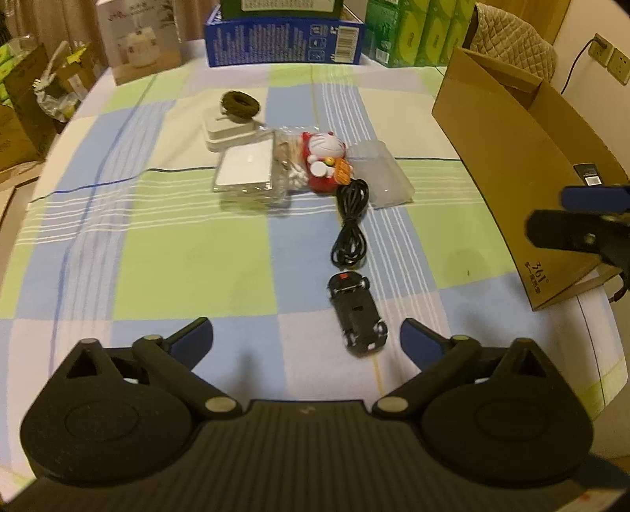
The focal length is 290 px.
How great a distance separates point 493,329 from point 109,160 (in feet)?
1.566

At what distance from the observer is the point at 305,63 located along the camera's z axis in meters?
0.456

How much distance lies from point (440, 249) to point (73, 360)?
0.296 m

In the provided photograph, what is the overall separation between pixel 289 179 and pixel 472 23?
2.183ft

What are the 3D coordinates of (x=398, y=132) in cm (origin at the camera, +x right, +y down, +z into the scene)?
(12.5, -16.0, 36.7)

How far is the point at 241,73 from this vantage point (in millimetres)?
422

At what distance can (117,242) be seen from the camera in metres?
0.249

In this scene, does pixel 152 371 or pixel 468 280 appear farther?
pixel 468 280

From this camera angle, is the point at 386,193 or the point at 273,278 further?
the point at 386,193

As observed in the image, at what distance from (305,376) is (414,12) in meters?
0.593

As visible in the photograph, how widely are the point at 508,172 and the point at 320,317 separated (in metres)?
0.257

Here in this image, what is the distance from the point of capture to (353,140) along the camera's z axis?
34.8 centimetres

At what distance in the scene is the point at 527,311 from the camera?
0.240m

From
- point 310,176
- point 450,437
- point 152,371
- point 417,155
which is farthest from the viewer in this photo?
point 417,155

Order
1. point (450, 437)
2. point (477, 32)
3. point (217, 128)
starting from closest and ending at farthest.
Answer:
point (450, 437) < point (217, 128) < point (477, 32)

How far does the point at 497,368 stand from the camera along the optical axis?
66 mm

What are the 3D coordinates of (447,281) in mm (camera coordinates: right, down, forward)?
(132, 29, 255)

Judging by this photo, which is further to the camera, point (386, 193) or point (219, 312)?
point (386, 193)

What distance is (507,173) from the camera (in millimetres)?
264

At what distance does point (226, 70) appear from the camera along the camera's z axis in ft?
1.397

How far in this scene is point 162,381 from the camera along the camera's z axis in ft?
0.230

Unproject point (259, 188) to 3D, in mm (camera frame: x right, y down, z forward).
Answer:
(-43, -55, 257)

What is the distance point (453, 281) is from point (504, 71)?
0.357m
